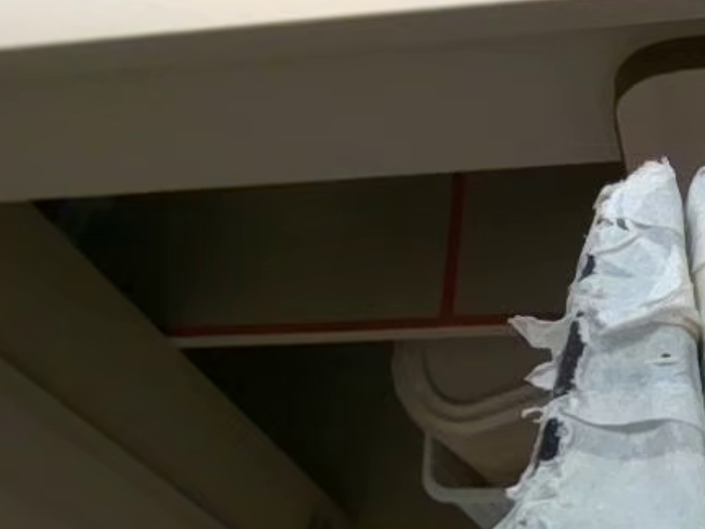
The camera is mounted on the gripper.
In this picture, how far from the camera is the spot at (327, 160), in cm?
Looks like 46.5 centimeters.
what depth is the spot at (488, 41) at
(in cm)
Somewhere near 37.8 centimeters.
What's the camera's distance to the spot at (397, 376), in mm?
The depth is 898 millimeters.
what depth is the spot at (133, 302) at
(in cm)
87.2 centimeters.
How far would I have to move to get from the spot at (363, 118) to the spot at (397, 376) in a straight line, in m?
Around 0.490 meters, point to point.
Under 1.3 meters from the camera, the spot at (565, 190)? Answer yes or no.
yes
